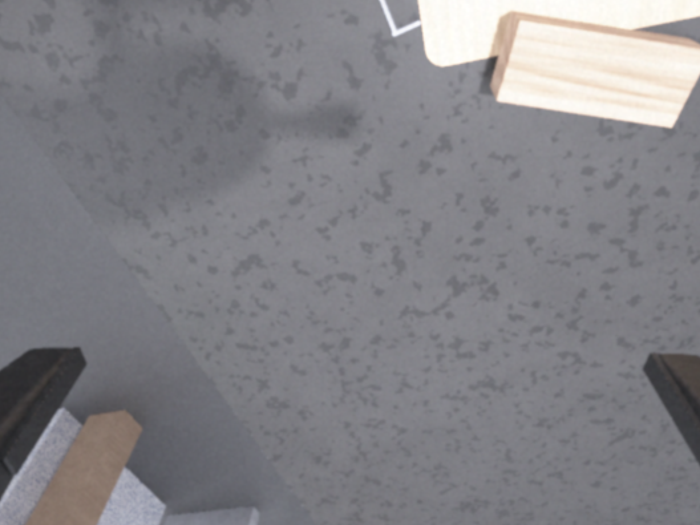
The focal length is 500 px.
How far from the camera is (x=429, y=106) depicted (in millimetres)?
313

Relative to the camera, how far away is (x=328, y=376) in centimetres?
48.6

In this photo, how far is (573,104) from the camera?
0.908ft

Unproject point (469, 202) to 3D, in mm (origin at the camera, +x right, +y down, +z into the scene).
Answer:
(86, -43, 354)

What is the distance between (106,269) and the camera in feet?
5.15

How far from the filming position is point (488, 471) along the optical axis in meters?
0.57

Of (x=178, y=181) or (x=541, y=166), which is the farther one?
(x=178, y=181)

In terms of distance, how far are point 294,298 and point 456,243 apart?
144 mm

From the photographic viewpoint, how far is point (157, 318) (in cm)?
168.8

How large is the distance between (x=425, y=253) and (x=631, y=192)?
0.15 m

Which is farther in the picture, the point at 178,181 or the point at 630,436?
the point at 630,436

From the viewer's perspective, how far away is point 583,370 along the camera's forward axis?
45.2 centimetres

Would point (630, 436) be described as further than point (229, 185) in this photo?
Yes

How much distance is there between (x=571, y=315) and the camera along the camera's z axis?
0.41 metres

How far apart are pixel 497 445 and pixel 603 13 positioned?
0.43 metres

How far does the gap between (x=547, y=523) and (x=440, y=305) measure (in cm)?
40.0

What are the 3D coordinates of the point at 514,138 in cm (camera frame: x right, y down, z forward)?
(10.9, -8.2, 32.1)
